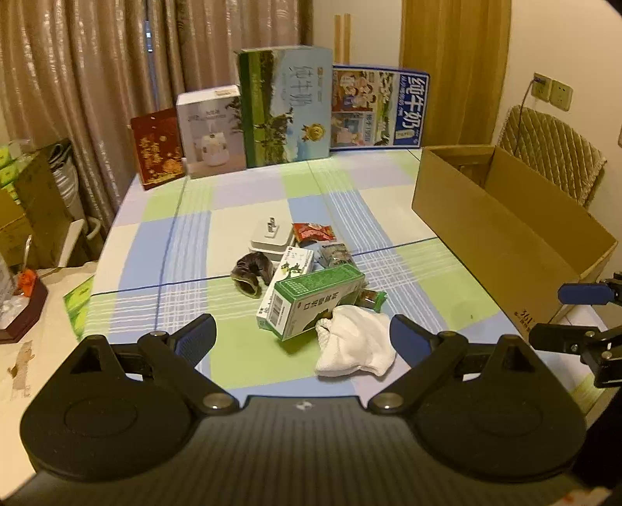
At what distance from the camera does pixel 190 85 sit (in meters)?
1.229

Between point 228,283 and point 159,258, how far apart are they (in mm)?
135

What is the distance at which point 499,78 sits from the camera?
769mm

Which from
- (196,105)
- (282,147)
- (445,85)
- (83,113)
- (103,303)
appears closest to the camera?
(103,303)

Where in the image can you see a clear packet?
(336, 255)

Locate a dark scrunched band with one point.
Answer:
(250, 272)

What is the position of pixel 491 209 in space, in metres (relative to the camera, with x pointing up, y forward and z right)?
(0.049, 0.329, 0.251)

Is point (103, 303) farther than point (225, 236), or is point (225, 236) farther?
point (225, 236)

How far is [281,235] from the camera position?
0.429 metres

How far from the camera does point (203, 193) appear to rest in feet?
1.879

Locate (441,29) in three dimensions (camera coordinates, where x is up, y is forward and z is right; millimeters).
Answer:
(650, 615, 410)

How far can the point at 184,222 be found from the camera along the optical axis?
49.8cm

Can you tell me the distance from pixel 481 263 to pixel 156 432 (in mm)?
439

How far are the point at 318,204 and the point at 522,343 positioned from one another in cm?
48.3

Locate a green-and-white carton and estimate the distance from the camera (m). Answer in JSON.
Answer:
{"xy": [311, 306], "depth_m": 0.284}

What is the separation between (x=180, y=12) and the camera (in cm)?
95.8

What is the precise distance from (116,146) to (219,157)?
3.679 feet

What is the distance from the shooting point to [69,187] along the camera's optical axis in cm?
106.2

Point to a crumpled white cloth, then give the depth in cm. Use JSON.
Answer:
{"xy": [356, 343], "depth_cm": 27.2}

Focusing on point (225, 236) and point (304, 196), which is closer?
point (225, 236)

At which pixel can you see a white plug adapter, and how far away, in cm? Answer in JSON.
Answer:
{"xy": [269, 238], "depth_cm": 42.1}

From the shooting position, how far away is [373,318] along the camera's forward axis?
1.030ft

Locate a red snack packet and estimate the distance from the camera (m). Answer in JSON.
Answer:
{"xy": [313, 232], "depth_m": 0.446}
